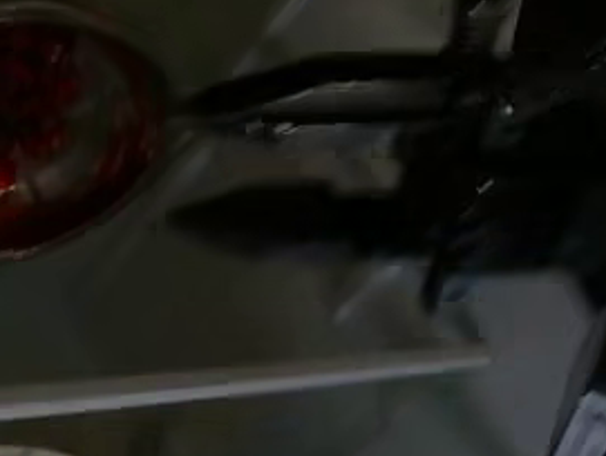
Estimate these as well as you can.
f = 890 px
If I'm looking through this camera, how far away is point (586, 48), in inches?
It's roughly 3.7 inches from the lens.
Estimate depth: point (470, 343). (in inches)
Estimated at 16.8 inches.
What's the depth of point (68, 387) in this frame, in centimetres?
28.2 centimetres from the camera.
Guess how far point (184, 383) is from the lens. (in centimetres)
About 29.5 centimetres from the camera.
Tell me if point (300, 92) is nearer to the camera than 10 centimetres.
no
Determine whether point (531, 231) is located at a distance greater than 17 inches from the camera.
no
